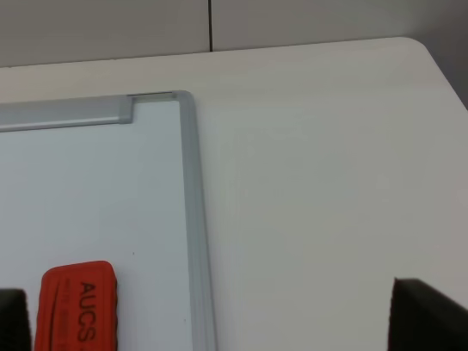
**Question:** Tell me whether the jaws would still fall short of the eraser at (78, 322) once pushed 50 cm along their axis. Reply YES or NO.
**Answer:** NO

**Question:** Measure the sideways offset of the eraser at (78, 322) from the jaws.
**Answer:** Just about 81 mm left.

